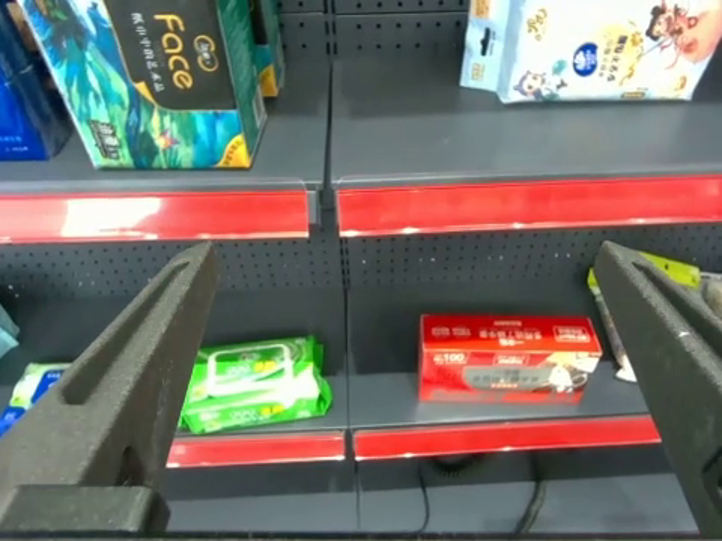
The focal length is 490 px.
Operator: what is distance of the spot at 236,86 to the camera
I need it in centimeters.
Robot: 39.2 centimeters.
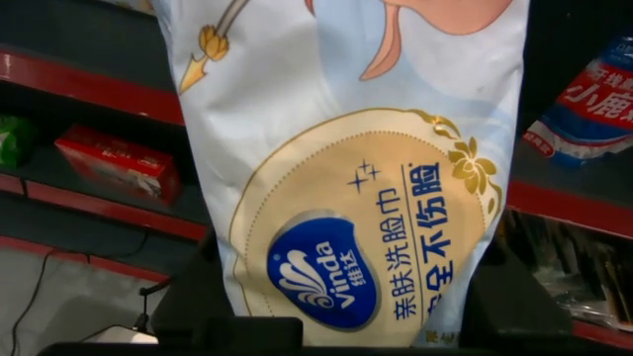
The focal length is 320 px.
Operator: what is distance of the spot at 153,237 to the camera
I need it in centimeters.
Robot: 110.6 centimeters.
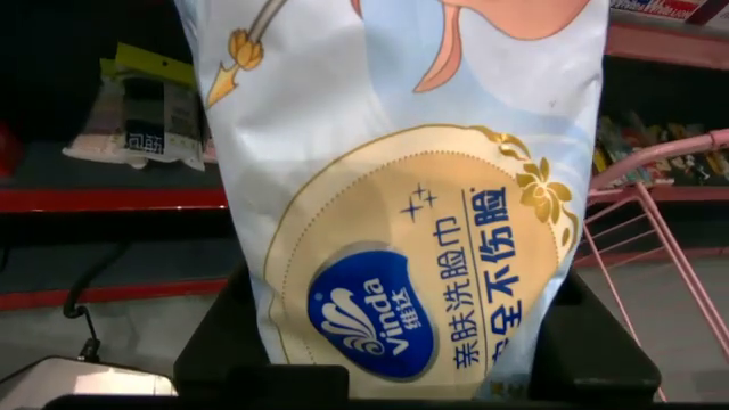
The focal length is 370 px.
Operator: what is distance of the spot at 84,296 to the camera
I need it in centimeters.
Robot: 92.9 centimeters.
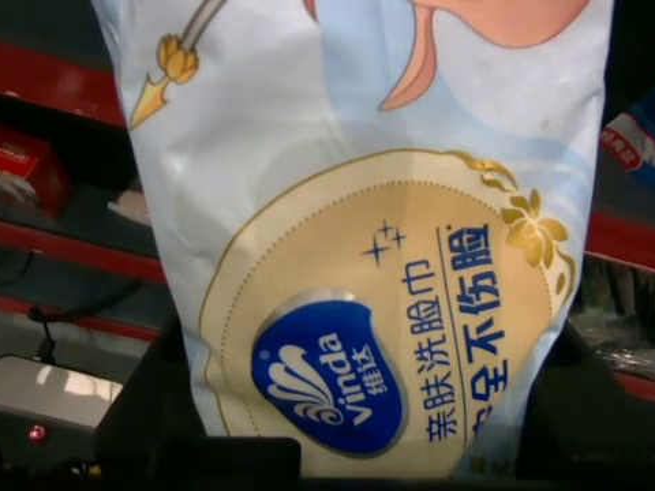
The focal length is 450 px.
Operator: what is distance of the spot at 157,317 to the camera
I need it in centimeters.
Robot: 103.3 centimeters.
